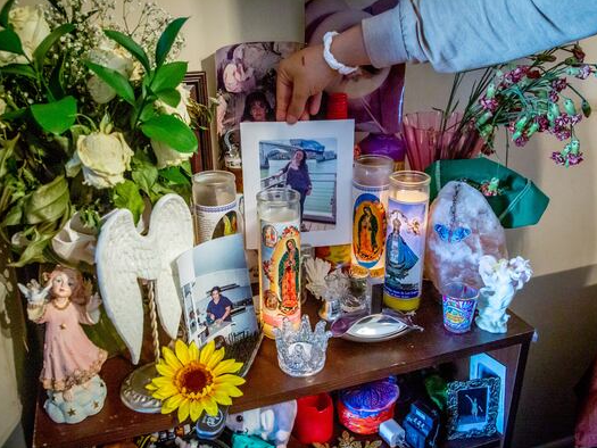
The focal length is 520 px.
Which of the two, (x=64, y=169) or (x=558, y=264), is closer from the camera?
(x=64, y=169)

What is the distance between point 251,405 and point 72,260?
1.24ft

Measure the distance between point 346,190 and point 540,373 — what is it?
3.78ft

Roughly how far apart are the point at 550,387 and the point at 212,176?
1497 millimetres

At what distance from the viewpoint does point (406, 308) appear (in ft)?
3.57

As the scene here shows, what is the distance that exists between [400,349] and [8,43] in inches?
31.7

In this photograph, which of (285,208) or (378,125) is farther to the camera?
(378,125)

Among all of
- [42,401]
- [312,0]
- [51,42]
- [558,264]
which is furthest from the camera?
[558,264]

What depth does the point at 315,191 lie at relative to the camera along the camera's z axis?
3.73 ft

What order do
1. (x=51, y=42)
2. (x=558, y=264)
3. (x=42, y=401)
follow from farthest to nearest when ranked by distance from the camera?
(x=558, y=264) → (x=42, y=401) → (x=51, y=42)

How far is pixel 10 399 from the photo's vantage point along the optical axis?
90 cm

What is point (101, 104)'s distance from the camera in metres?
0.78

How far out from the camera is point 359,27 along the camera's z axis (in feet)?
3.21

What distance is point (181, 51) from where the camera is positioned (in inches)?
41.3

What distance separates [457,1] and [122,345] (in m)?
0.84

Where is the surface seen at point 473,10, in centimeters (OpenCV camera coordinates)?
(30, -36, 89)

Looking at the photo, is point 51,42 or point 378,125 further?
point 378,125

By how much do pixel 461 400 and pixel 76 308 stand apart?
796 millimetres

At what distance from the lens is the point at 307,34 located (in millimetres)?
1093

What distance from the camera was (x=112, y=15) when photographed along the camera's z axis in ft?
3.21

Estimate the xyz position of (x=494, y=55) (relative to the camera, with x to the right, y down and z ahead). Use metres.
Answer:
(0.34, -0.30, 0.92)

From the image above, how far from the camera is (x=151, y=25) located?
3.12ft

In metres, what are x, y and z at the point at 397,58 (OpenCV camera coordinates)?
(0.18, -0.31, 0.97)
